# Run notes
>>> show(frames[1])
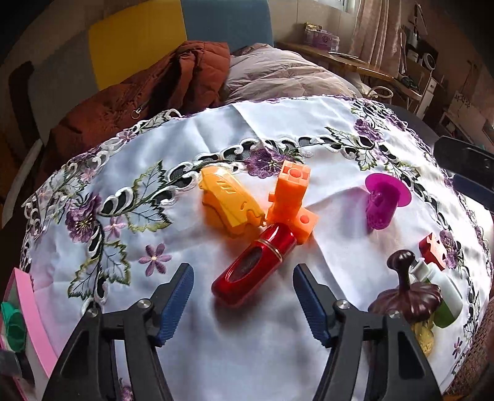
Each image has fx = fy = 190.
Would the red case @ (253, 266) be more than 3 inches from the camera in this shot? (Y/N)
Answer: Y
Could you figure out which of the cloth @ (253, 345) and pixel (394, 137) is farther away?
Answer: Pixel (394, 137), by depth.
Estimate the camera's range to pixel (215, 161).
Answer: That's 7.9 inches.
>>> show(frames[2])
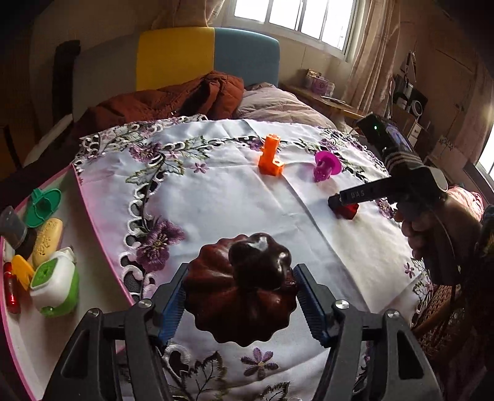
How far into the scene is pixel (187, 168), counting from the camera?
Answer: Roughly 10.7 inches from the viewpoint.
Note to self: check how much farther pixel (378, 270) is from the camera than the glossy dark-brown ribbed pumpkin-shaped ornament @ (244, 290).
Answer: by 4.1 inches
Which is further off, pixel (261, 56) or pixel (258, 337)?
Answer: Pixel (261, 56) is deeper.
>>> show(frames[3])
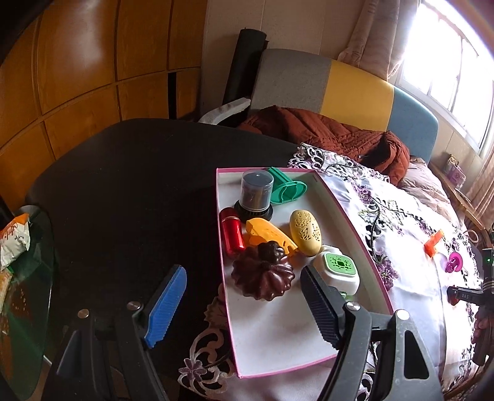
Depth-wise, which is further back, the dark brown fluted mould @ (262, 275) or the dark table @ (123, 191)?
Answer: The dark table is deeper.
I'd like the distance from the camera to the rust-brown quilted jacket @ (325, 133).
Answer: Its depth is about 26.6 inches.
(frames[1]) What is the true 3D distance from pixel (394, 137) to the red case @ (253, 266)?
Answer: 14.1 inches
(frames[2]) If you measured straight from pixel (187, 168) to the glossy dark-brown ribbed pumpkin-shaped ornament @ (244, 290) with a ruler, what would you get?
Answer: Just about 9.0 inches.
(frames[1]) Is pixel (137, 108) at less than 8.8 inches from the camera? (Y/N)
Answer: N
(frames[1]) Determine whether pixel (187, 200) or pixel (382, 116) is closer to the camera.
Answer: The closer one is pixel (187, 200).
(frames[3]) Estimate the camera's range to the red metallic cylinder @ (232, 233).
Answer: 8.9 inches or so.
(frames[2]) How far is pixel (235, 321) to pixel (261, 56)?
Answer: 43.9 inches
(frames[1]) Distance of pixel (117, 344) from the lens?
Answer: 3.9 inches from the camera.
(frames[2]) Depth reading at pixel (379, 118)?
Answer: 6.0 inches.
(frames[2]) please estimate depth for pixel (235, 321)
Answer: Depth: 3.4 inches.
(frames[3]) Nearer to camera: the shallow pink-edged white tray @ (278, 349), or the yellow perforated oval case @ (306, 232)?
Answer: The shallow pink-edged white tray is closest.
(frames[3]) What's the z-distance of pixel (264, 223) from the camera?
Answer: It's 9.2 inches away.
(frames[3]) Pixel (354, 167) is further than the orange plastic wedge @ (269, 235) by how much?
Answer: Something like 7.8 inches.
